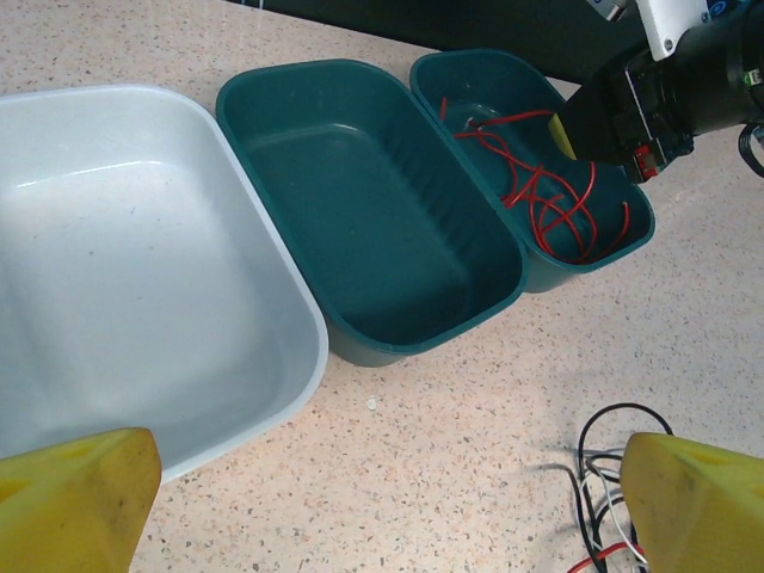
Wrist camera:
Operator: Depth to the white tray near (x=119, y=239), please. (Unit: mm)
Robot: 317 millimetres.
Operator: In the left-right direction, how far is the white tray from the fingers? (Unit: mm)
Robot: 185 millimetres left, more or less.
